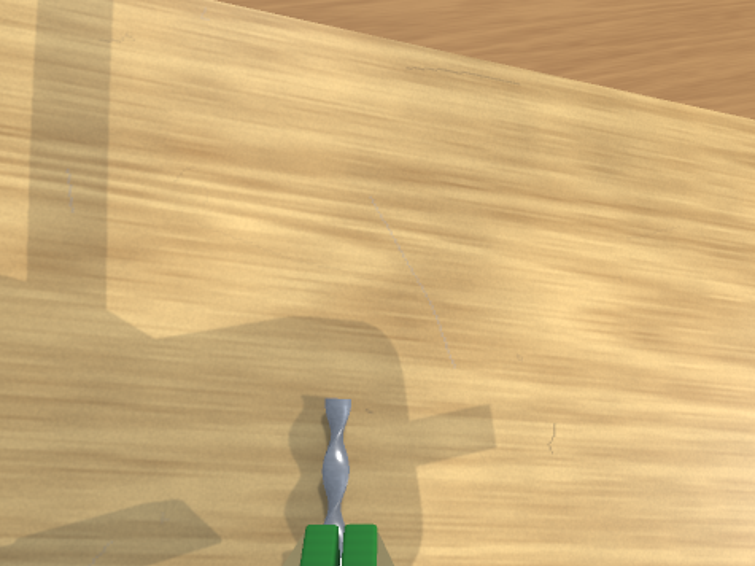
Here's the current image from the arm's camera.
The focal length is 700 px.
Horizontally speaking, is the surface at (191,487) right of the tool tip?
No.
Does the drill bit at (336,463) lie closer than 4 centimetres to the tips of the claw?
Yes.
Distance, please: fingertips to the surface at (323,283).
Approximately 0.063 metres.
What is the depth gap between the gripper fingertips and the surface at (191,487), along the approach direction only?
Approximately 0.014 metres.
